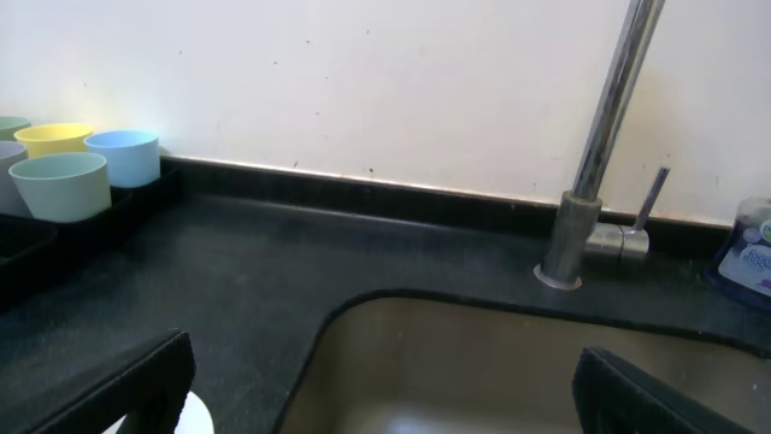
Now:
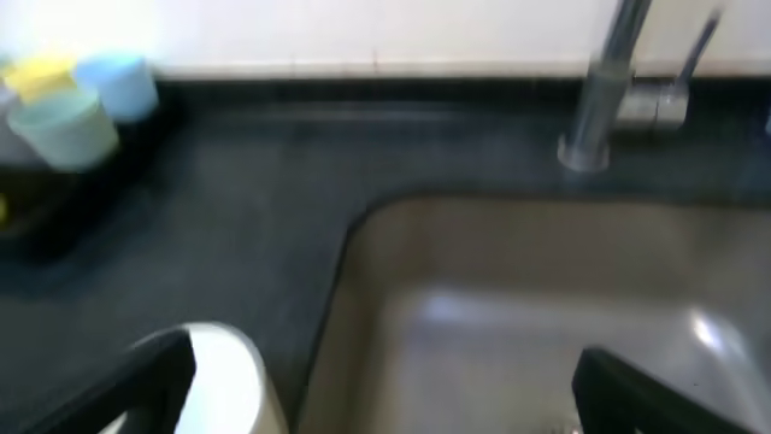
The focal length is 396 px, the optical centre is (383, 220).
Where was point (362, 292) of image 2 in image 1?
[330, 387]
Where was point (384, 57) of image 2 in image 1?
[380, 168]
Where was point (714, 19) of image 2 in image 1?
[666, 167]
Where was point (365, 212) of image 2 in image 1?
[345, 304]
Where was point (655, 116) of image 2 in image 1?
[622, 244]
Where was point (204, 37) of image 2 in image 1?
[218, 129]
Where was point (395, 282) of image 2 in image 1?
[367, 381]
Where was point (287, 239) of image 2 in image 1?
[261, 320]
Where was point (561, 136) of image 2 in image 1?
[537, 255]
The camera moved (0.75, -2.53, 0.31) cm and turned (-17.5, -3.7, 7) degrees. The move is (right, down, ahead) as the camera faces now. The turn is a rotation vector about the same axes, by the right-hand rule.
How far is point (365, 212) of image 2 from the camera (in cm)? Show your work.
Match in image 1: (345, 304)
Lens distortion: small
With the camera's turn undone = (345, 304) rotated by (17.5, 3.7, -7) degrees = (374, 184)
Disparity in y = 184 - 212 = -28 px
Pixels from centre = 184 - 220 = -36 px
Depth = (focal length * move down - pixels from centre * move ahead) / disparity = (396 * (-2.53) - (-36) * 0.31) / (-28) = (-1001.88 - (-11.16)) / (-28) = -990.72 / (-28) = 35.4 cm
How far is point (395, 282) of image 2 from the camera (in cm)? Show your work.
Match in image 1: (367, 381)
Lens distortion: small
With the camera's turn undone = (367, 381) rotated by (17.5, 3.7, -7) degrees = (404, 252)
Disparity in y = 252 - 282 = -30 px
Pixels from centre = 252 - 220 = 32 px
Depth = (focal length * move down - pixels from centre * move ahead) / disparity = (396 * (-2.53) - 32 * 0.31) / (-30) = (-1001.88 - 9.92) / (-30) = -1011.8 / (-30) = 33.7 cm
